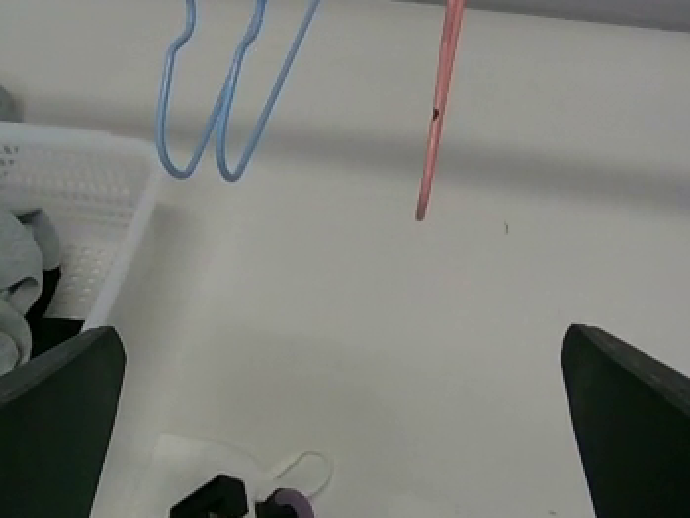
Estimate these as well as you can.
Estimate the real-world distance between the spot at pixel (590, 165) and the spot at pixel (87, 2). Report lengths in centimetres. 60.9cm
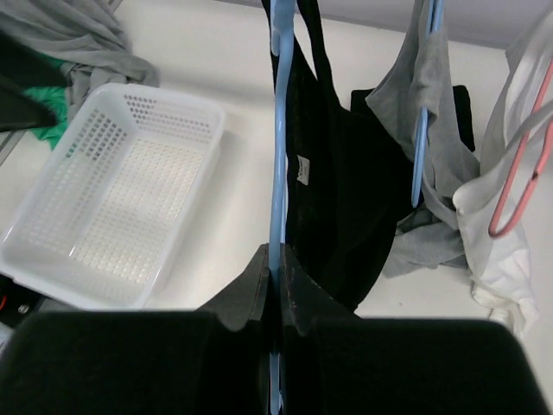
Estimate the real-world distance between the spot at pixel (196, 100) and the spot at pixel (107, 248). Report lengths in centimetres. 29.3cm
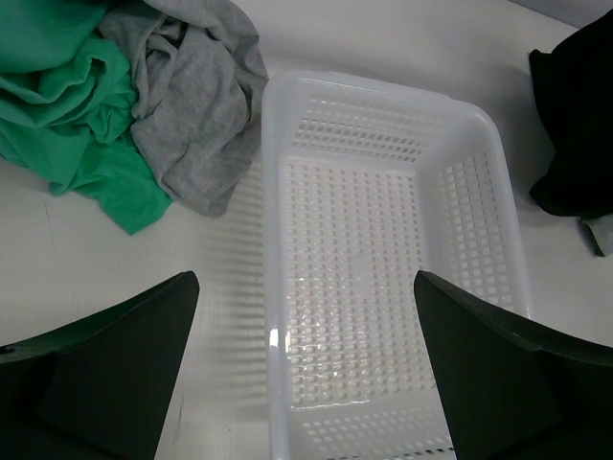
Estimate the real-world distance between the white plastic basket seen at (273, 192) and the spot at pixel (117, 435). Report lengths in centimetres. 22.9cm
